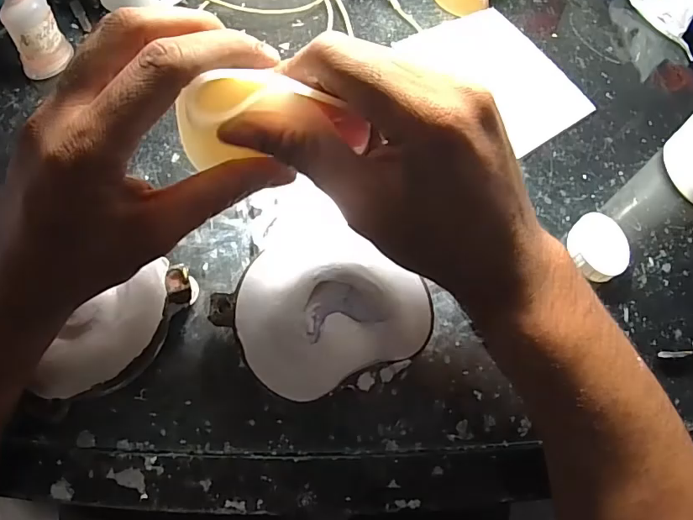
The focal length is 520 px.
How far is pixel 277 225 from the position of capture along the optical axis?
0.308m

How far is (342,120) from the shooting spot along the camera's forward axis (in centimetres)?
20.5

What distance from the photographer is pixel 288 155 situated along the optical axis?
195 millimetres

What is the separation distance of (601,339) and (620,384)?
0.024 meters

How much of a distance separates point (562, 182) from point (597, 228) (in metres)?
0.047

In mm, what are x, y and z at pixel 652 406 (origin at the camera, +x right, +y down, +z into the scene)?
(156, 65, 218)

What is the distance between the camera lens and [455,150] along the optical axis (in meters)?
0.177

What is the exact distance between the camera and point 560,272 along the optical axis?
8.61 inches

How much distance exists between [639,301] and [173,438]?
32.6cm

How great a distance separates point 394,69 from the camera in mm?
175

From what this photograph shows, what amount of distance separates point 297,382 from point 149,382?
0.287ft

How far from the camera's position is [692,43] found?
17.76 inches

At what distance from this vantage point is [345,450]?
0.271 meters

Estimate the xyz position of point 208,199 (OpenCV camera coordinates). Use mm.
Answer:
(-55, -25, 202)

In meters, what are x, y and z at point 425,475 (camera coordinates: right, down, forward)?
(0.048, 0.118, 0.270)

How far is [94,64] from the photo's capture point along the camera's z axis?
154 mm

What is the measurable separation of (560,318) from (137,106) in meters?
0.184

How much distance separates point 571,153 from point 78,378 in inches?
14.77
